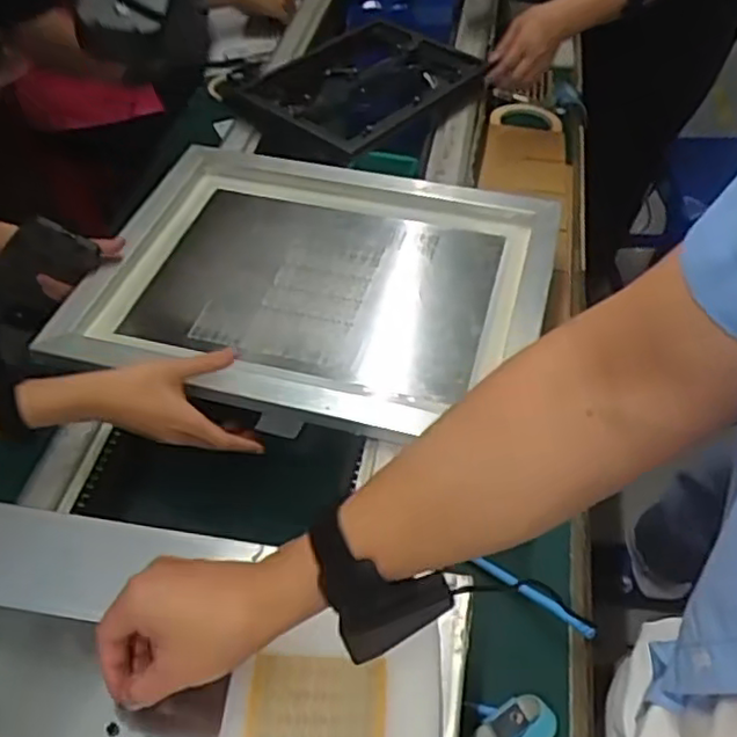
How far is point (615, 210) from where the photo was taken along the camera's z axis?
1.555 meters

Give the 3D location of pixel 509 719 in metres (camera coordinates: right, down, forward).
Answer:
(0.106, 0.264, 0.562)

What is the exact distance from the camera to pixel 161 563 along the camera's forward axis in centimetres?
45.5

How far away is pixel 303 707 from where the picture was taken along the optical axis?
0.473m

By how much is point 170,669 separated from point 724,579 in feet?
0.999

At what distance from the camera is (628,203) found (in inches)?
61.34

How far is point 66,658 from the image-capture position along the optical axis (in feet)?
1.681

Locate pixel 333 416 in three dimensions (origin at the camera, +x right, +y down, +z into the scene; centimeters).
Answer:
(-3.1, 4.2, 65.1)

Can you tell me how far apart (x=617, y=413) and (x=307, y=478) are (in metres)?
0.383

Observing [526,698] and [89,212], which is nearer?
[526,698]

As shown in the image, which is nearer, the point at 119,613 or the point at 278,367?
the point at 119,613

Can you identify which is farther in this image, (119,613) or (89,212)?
(89,212)

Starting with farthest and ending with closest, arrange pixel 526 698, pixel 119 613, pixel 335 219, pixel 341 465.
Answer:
1. pixel 335 219
2. pixel 341 465
3. pixel 526 698
4. pixel 119 613

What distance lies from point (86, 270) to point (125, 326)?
0.087 metres

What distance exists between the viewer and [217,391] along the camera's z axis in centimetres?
66.2

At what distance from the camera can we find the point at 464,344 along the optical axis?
2.408ft

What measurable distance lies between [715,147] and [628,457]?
1.388 m

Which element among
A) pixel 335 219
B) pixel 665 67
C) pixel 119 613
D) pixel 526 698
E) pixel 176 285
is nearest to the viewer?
pixel 119 613

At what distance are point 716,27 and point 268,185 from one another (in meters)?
0.857

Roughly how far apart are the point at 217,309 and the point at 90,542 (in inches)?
10.36

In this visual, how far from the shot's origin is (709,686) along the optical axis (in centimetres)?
34.9

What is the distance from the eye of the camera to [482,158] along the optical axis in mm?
1001

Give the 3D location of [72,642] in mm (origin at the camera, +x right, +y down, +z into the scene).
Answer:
(-207, 191, 520)
